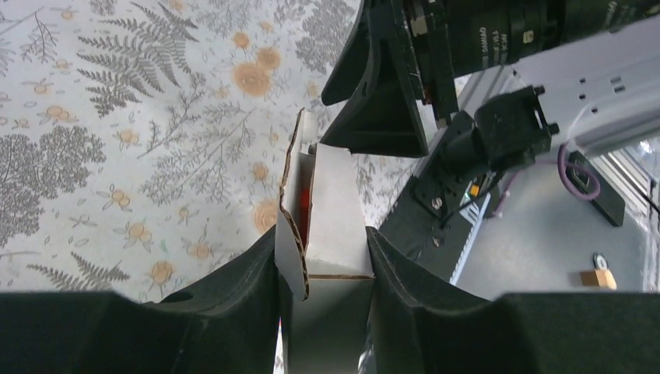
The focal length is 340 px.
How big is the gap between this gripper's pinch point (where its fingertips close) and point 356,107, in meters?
0.09

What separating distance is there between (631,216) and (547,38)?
0.73 m

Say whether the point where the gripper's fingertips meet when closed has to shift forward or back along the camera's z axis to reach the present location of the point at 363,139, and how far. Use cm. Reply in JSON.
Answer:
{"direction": "forward", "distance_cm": 8.5}

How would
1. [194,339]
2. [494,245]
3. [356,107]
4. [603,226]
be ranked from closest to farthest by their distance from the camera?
[194,339] < [356,107] < [494,245] < [603,226]

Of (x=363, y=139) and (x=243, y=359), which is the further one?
(x=363, y=139)

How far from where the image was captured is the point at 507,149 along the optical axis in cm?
37.7

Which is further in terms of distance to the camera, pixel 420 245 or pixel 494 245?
pixel 494 245

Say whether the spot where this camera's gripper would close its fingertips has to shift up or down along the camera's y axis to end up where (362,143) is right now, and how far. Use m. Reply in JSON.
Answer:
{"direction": "up", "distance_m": 0.052}

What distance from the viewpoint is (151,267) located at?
299mm

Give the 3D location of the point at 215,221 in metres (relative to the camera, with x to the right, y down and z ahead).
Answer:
(-0.117, 0.031, 0.335)

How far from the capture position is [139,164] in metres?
0.32

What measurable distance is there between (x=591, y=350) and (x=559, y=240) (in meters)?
0.64

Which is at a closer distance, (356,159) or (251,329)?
(251,329)

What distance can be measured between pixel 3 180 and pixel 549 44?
1.333ft

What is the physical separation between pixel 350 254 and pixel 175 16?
398 millimetres

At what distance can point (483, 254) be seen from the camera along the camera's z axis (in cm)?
47.4

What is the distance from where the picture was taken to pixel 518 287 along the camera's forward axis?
48.4 cm

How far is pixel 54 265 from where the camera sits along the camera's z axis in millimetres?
270

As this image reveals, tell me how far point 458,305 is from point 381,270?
0.109 ft

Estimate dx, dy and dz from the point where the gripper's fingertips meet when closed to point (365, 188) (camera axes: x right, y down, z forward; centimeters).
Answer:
(4.5, -2.2, 27.6)

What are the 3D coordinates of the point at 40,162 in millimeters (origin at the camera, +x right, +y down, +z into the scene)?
(-253, -24, 287)

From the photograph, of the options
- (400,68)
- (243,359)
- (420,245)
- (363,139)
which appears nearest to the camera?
(243,359)

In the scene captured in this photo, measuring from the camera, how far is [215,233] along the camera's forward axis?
1.088ft

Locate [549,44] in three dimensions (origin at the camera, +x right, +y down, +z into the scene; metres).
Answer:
(0.119, -0.080, 0.182)

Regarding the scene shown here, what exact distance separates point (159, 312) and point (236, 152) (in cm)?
34.0

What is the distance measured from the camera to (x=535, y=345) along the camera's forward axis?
0.105ft

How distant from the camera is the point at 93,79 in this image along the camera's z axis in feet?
1.07
